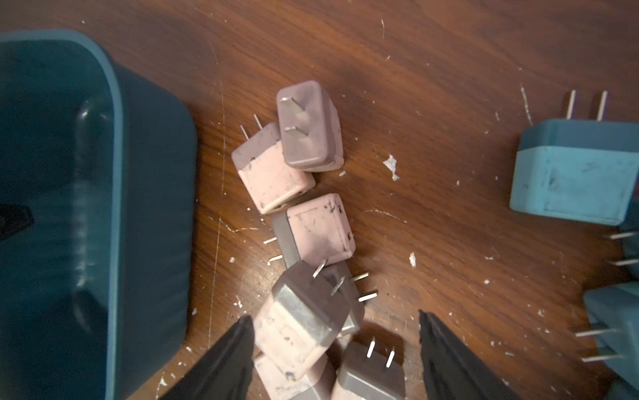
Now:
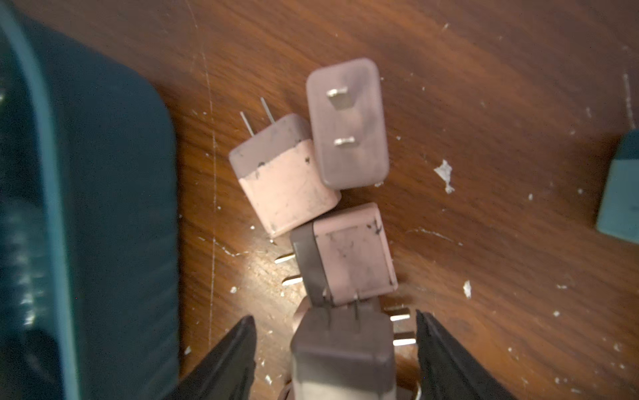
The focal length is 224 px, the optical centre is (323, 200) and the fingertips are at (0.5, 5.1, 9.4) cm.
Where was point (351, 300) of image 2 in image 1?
[317, 266]
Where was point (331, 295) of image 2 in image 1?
[301, 261]
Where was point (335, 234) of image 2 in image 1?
[302, 214]
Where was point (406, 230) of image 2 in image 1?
[363, 211]
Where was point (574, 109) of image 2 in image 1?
[485, 114]
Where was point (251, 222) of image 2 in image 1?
[248, 205]
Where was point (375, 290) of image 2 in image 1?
[334, 256]
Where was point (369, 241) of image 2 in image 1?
[326, 218]
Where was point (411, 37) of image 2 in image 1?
[364, 66]
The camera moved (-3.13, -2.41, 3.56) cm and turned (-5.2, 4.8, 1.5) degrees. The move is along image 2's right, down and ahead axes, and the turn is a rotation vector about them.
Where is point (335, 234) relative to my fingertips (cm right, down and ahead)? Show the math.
Same point in image 1: (302, 214)
Lens distortion: small
Without the rotation = (302, 214) rotated by (5.2, -4.8, -1.5) degrees = (283, 194)
Parallax in x = 283 − 335 = -52 px
Pixels from centre = 283 − 323 = -40 px
Depth = (focal length × move right − pixels from centre × move ahead) ÷ parallax = (224 × (-3.13) − (-40) × 3.56) ÷ (-52) = (-701.12 − (-142.4)) ÷ (-52) = -558.72 ÷ (-52) = 10.7 cm
Right of the camera = (x − centre x) × depth ÷ focal length = (335 − 323) × 10.7 ÷ 224 = 0.6 cm
Down from the camera = (y − centre y) × depth ÷ focal length = (234 − 200) × 10.7 ÷ 224 = 1.6 cm
Offset = (right, down, depth) − fingertips = (0.6, 1.6, 10.7) − (0.5, 5.1, 9.4) = (0.1, -3.5, 1.3) cm
Between the fingers? no
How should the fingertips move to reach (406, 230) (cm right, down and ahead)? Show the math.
Same point in image 1: (363, 211)
Lens distortion: small
Without the rotation = (363, 211) rotated by (5.2, -4.8, -1.5) degrees = (344, 190)
Parallax in x = 344 − 406 = -62 px
Pixels from centre = 344 − 323 = 21 px
Depth = (focal length × move right − pixels from centre × move ahead) ÷ parallax = (224 × (-3.13) − 21 × 3.56) ÷ (-62) = (-701.12 − 74.76) ÷ (-62) = -775.88 ÷ (-62) = 12.5 cm
Right of the camera ≈ 4.7 cm
Down from the camera ≈ 1.5 cm
Offset = (right, down, depth) − fingertips = (4.7, 1.5, 12.5) − (0.5, 5.1, 9.4) = (4.2, -3.6, 3.1) cm
Between the fingers? no
